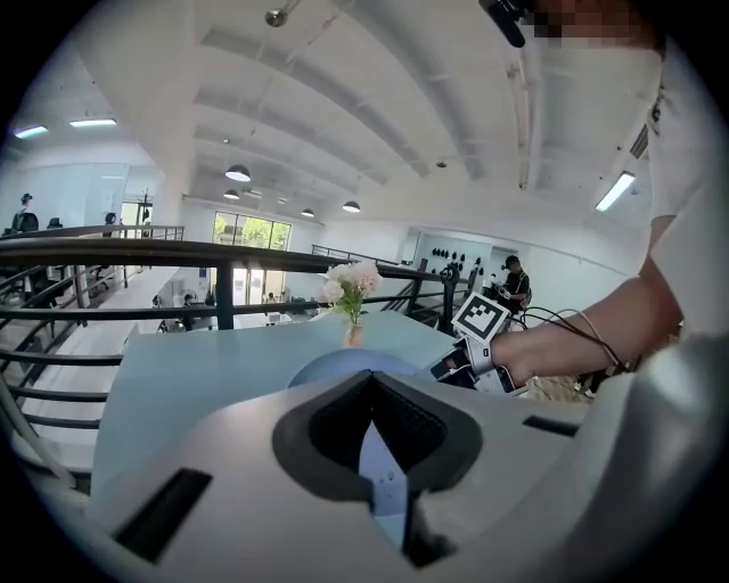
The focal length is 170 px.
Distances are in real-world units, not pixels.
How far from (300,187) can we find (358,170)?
2754 millimetres

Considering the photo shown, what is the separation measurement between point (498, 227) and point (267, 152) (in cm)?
634.1

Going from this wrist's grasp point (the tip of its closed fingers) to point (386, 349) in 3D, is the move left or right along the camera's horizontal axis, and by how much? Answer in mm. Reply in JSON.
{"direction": "right", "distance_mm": 66}

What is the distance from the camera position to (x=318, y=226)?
7.241 meters

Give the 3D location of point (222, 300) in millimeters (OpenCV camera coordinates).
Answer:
(-511, 45, 506)

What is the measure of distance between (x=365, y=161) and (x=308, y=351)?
17.756ft

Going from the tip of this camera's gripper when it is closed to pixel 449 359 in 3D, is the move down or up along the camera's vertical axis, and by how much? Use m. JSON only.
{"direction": "down", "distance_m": 0.059}

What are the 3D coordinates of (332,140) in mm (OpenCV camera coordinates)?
(-868, -3670, 3488)

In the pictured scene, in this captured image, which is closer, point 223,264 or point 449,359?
point 449,359

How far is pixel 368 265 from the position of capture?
0.387 meters

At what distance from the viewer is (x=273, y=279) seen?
7.753 m

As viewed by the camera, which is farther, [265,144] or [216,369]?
[265,144]

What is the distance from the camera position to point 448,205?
4124 millimetres

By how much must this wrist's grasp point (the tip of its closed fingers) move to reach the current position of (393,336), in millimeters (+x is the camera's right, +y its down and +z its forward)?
(109, 162, 624)

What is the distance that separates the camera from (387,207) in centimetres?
531.0

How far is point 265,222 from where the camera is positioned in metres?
5.939

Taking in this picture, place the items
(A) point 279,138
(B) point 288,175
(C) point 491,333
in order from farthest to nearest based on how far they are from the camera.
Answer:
(B) point 288,175 > (A) point 279,138 > (C) point 491,333

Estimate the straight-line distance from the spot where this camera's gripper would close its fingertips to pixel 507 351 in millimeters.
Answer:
207

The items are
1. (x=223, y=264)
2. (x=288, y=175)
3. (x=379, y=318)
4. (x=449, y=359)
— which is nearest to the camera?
(x=449, y=359)

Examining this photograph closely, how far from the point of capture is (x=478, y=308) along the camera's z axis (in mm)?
236

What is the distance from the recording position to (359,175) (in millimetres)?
5029

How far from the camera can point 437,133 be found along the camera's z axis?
8.510 feet

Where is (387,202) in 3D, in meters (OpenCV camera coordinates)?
(0.690, -2.813, 5.314)

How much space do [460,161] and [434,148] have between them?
0.661m

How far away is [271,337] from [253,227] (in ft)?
22.899

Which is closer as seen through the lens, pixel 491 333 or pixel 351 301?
pixel 491 333

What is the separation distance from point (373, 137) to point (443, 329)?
4222 mm
